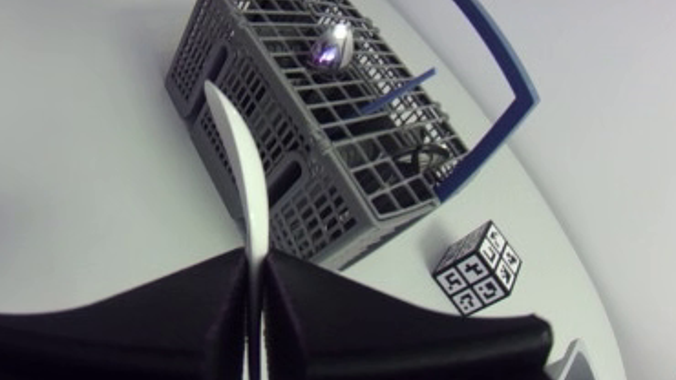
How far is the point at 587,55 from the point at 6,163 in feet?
2.548

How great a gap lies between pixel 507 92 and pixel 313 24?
527 mm

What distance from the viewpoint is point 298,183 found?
0.253 m

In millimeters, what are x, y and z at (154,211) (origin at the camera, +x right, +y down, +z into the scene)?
(-128, 17, 273)

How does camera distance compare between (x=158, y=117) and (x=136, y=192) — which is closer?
(x=136, y=192)

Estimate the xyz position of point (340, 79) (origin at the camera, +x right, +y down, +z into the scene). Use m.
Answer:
(0.003, -0.074, 0.275)

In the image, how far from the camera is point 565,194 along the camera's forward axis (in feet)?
2.234

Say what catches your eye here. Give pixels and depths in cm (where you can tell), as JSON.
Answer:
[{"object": "shiny metal utensil", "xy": [329, 41], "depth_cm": 24.9}, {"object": "thin white utensil", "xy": [238, 159]}]

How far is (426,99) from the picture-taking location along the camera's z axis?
1.087 feet

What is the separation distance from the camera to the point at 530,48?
2.118ft

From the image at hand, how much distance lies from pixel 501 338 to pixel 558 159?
2.420 ft

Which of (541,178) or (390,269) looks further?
(541,178)

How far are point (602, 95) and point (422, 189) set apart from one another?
1.766ft

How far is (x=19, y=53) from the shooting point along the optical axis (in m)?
0.260

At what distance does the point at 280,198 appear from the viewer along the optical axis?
267mm

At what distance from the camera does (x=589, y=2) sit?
21.67 inches

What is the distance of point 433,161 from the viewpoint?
0.280 meters

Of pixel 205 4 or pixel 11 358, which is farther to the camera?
pixel 205 4
